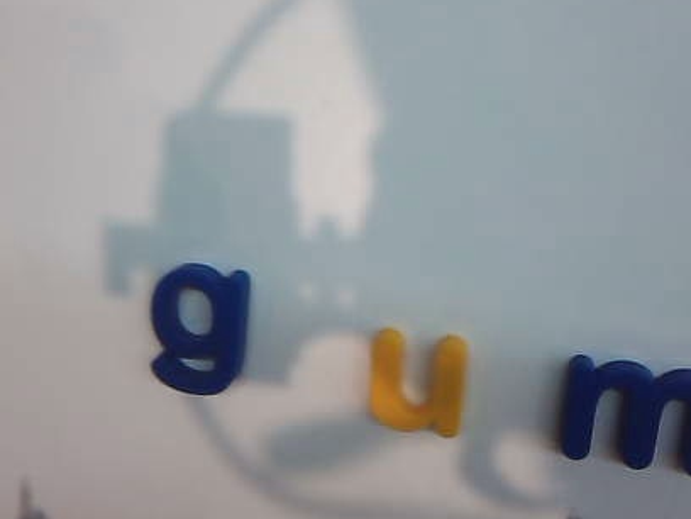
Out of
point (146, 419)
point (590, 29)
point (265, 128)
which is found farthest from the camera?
point (146, 419)

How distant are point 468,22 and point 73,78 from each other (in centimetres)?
9.2

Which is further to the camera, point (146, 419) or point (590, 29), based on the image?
point (146, 419)

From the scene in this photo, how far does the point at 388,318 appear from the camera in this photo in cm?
18.1

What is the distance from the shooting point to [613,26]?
0.504 feet

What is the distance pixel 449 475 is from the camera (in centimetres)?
18.8

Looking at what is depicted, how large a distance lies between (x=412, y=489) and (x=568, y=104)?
99 millimetres

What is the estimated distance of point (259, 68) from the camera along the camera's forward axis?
0.171 m

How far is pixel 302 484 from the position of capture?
0.198 meters

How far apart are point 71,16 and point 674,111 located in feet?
0.441

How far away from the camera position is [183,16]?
0.564 feet

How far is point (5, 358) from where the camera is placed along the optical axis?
20.6cm

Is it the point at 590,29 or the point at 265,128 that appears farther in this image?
the point at 265,128

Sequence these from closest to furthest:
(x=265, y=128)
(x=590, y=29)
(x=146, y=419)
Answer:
(x=590, y=29), (x=265, y=128), (x=146, y=419)

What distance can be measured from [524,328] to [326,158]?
5.9cm

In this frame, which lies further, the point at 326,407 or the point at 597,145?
the point at 326,407

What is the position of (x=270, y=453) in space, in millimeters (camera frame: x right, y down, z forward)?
(-19, 49, 197)

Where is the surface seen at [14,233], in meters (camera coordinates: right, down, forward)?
(-0.082, -0.007, 0.195)

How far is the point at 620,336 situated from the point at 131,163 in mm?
120

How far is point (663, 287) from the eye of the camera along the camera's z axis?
16.5 centimetres

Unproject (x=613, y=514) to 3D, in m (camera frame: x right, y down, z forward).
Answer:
(0.063, 0.060, 0.182)

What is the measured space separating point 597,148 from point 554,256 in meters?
0.025

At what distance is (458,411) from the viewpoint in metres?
0.180
